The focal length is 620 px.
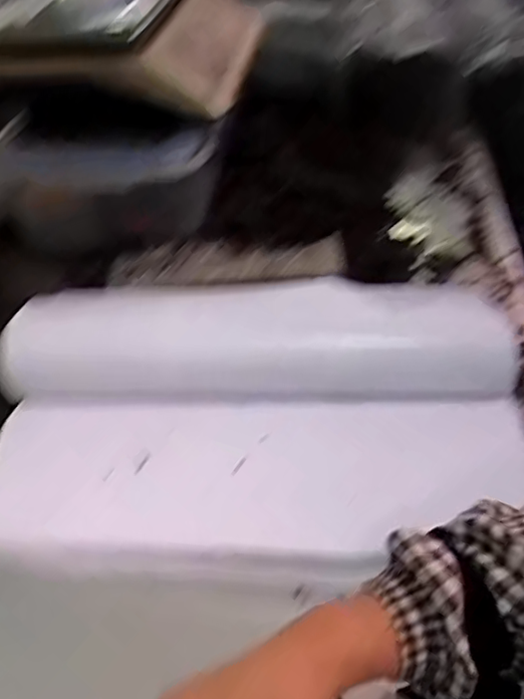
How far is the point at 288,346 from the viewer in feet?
2.121

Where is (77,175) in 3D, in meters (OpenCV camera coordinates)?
(-0.235, -0.222, 0.798)

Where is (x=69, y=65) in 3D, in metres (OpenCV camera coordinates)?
(-0.237, -0.350, 0.770)

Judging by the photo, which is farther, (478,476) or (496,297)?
(496,297)

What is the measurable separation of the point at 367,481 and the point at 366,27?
2.950 ft

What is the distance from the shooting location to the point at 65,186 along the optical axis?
810 millimetres

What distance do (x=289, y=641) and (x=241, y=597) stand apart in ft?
0.663

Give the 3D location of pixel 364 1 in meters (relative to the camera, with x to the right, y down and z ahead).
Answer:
(0.211, -0.712, 1.269)

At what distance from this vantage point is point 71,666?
0.600 metres

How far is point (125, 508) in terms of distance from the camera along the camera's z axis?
0.586 meters

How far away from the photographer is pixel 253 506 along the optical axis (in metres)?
0.606

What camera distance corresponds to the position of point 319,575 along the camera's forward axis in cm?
51.2

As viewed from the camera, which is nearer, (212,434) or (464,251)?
(212,434)

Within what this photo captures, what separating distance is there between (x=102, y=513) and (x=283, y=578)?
18.1 centimetres

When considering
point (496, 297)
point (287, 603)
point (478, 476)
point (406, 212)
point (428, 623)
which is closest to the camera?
point (428, 623)

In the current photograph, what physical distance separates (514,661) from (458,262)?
0.562 meters

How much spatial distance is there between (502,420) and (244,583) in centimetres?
29.4

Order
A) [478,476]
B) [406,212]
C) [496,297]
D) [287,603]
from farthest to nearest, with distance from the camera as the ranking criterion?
[406,212], [496,297], [478,476], [287,603]

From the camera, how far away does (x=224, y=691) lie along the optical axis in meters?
0.312

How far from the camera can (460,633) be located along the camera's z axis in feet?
1.012

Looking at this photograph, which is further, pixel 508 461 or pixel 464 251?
pixel 464 251

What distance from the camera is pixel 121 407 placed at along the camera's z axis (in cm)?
62.3

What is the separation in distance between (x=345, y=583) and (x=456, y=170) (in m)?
0.760
